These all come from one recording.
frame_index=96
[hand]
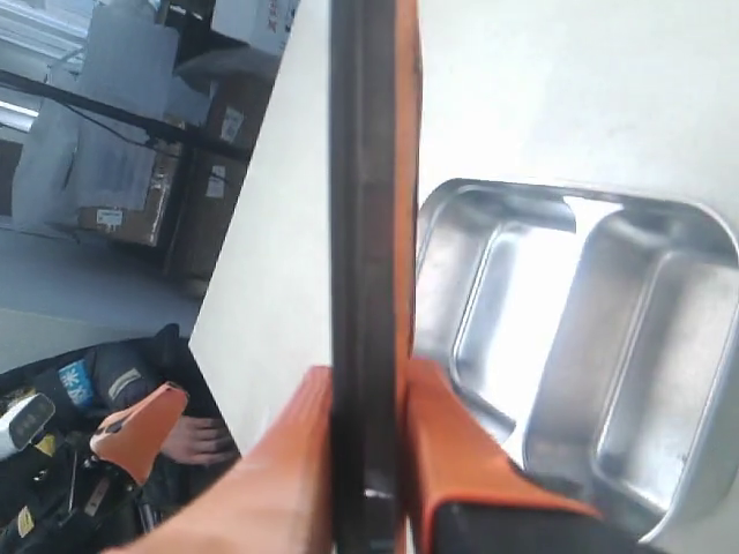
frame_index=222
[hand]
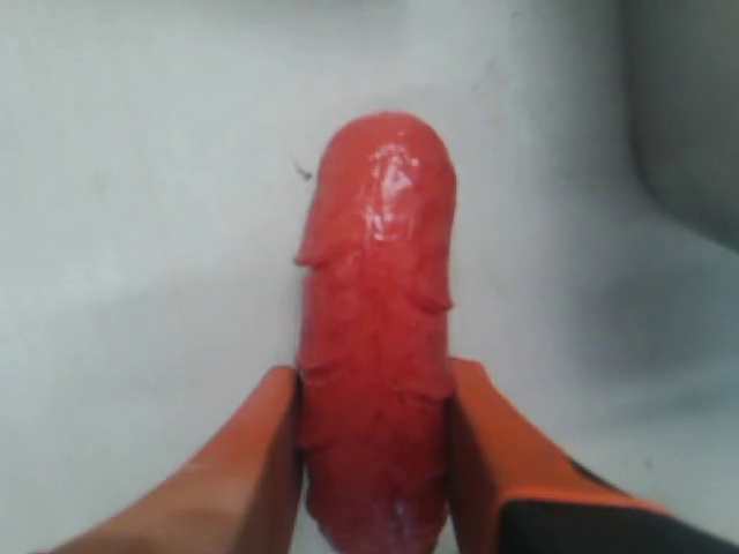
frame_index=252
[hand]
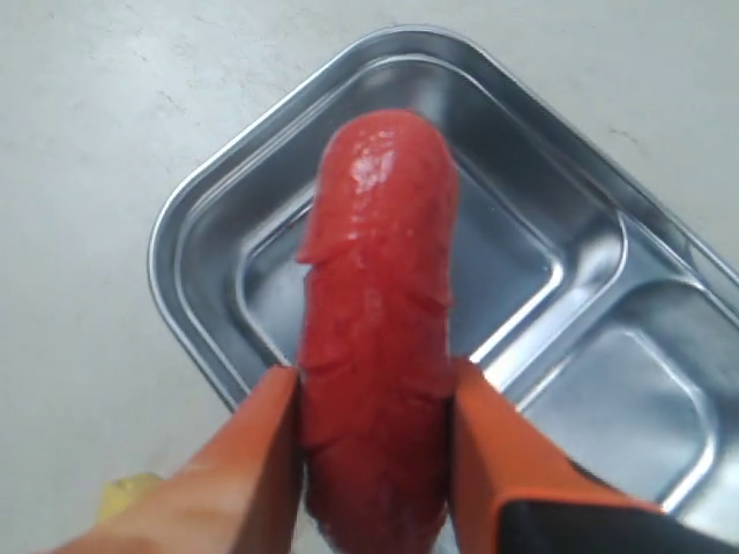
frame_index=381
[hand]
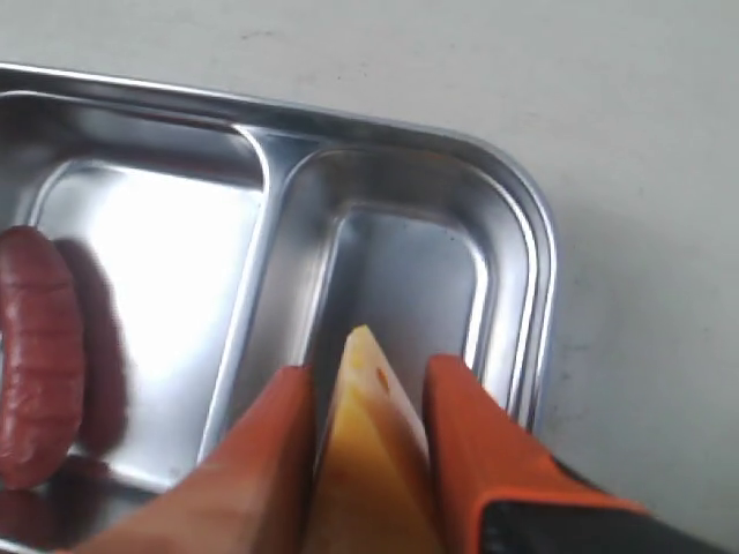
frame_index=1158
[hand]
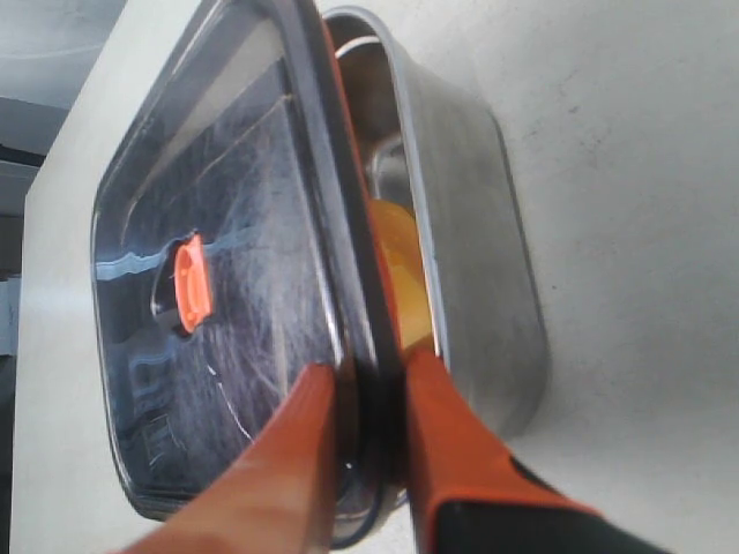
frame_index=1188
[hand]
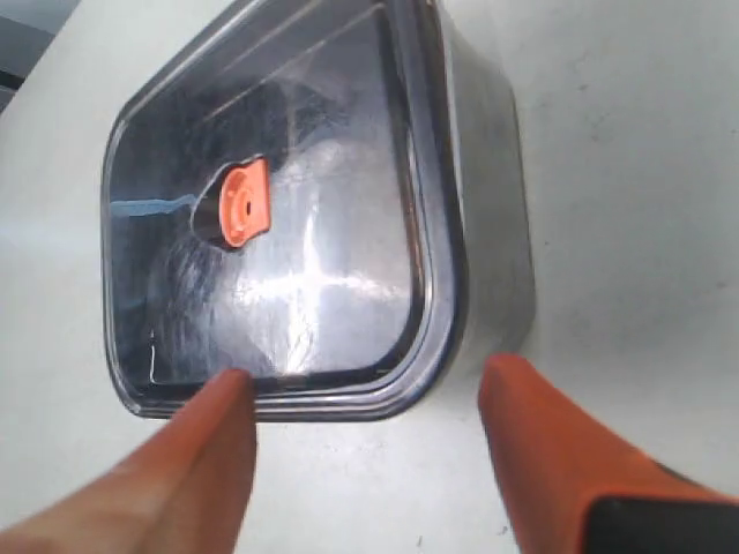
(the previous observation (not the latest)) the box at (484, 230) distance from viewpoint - 173 millimetres.
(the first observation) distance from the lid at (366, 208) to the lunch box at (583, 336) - 251 millimetres.
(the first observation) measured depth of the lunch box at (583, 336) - 300 millimetres.
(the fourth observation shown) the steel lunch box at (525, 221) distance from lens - 160 millimetres.
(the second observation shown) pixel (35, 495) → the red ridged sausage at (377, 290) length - 93 millimetres.
